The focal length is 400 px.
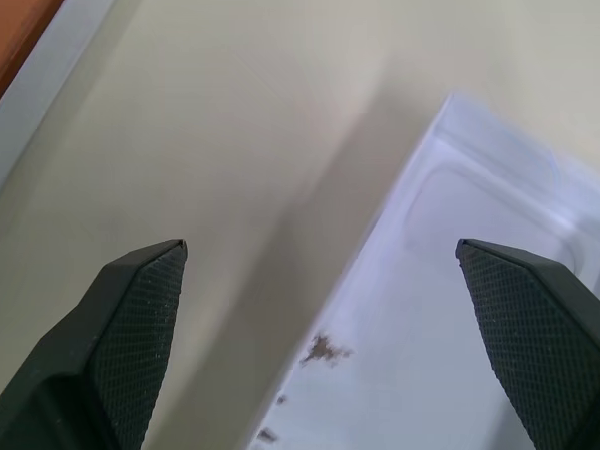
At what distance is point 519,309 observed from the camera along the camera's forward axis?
0.08 meters

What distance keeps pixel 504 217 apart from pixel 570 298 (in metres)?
0.11

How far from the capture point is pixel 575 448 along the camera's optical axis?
0.205ft

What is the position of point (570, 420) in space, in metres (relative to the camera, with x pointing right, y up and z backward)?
(0.043, -0.031, -0.064)

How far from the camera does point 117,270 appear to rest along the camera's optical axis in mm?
73

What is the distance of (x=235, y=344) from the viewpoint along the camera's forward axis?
0.14 m

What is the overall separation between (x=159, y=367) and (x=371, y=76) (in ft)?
0.49

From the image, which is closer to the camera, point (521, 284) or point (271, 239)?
point (521, 284)

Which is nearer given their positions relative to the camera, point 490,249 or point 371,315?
point 490,249

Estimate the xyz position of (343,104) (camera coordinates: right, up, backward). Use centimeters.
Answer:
(1.9, 5.2, -17.2)

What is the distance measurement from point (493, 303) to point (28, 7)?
172 mm

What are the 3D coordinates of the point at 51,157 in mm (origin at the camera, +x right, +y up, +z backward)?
(-92, 25, -142)

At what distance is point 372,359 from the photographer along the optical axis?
0.14 meters

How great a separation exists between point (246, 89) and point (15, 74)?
83mm

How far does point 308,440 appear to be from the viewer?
0.423ft

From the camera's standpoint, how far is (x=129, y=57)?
158mm

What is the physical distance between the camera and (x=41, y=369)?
5.5 centimetres

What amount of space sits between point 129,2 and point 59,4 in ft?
0.10

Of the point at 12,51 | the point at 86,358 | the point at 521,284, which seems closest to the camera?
the point at 86,358

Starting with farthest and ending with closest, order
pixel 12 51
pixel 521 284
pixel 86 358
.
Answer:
pixel 12 51, pixel 521 284, pixel 86 358

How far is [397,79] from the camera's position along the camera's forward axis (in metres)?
0.18

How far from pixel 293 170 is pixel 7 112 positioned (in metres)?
0.10
